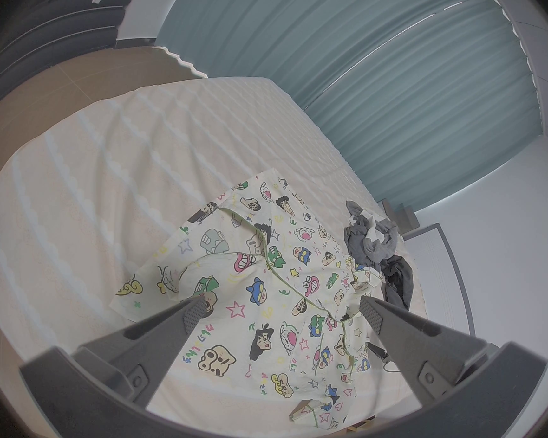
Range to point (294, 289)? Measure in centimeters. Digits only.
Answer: 31.5
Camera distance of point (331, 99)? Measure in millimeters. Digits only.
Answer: 1069
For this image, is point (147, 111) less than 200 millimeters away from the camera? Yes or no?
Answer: No.
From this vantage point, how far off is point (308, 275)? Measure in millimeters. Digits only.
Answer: 361
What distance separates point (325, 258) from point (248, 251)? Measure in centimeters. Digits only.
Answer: 23.7
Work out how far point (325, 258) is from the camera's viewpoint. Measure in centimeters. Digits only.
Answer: 42.8
